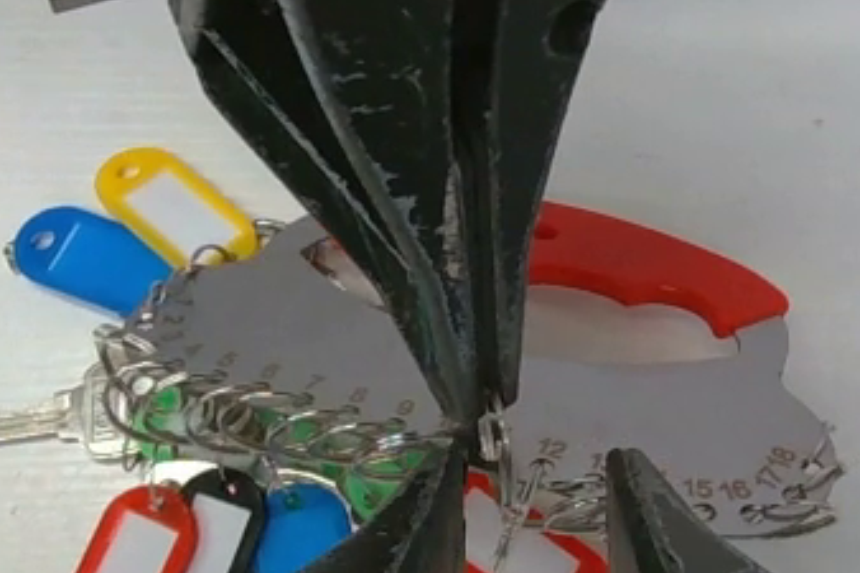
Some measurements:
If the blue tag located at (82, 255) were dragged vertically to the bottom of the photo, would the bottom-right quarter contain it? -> no
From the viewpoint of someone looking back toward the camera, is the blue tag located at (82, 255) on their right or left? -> right
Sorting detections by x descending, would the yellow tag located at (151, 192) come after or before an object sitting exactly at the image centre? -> after
